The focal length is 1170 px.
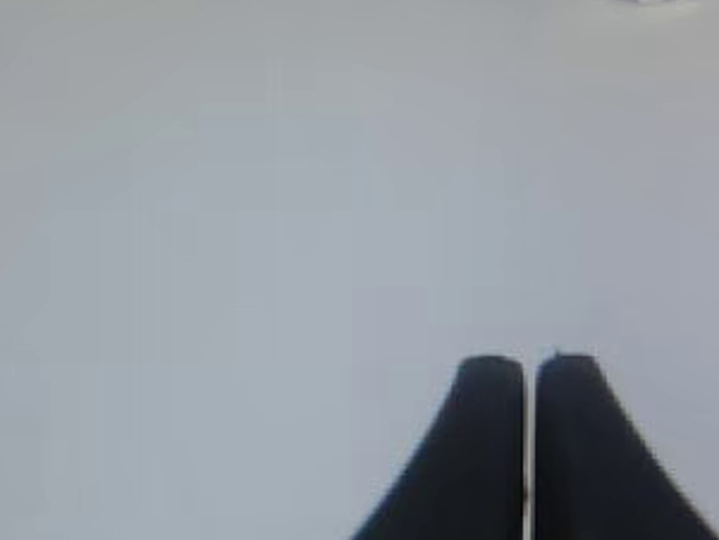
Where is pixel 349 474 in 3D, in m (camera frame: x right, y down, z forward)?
(-0.002, 0.063, 0.382)

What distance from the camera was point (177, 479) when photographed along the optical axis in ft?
1.279

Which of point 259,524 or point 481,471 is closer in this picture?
point 481,471

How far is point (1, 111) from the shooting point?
490mm

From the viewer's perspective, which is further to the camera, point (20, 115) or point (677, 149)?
point (20, 115)

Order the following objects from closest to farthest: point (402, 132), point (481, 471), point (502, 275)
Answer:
point (481, 471)
point (502, 275)
point (402, 132)

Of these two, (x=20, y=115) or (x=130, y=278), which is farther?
(x=20, y=115)

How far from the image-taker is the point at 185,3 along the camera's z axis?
0.513 metres

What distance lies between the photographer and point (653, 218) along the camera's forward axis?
0.421 m

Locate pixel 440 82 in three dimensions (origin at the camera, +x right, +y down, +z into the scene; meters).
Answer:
(0.032, -0.075, 0.470)

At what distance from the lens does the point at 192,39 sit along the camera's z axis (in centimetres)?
50.0

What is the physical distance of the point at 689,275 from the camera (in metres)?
0.405

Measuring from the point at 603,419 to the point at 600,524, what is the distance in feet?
0.057

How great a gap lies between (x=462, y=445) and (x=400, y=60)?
0.393 meters

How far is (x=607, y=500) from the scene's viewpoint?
0.090 metres

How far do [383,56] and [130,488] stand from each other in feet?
0.646

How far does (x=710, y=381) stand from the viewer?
38.2cm

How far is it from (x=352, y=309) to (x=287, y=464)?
0.058 m

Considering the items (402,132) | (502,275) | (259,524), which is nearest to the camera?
(259,524)

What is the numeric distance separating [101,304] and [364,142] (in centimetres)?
11.2

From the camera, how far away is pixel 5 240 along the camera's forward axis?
1.483ft

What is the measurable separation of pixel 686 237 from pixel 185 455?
0.186 m

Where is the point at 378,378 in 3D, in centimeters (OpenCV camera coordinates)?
(0.7, 3.6, 40.0)
